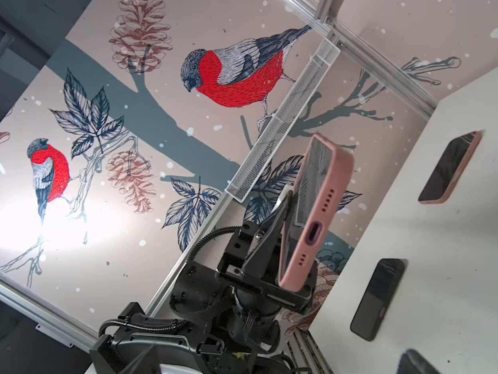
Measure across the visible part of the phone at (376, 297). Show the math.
Physical size ≈ 14.9 cm
Opposite edges: (360, 336), (394, 258)
Size in pixels = sqrt((394 - 360)^2 + (336 - 258)^2) = 85 px
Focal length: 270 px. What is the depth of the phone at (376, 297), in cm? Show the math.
Distance from the camera = focal length * physical size / size in pixels = 270 * 14.9 / 85 = 47.3 cm
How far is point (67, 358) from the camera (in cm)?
78.1
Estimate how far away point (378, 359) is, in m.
0.420
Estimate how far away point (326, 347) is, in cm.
57.2
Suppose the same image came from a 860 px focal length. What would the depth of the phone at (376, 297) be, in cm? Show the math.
Distance from the camera = focal length * physical size / size in pixels = 860 * 14.9 / 85 = 150.8 cm
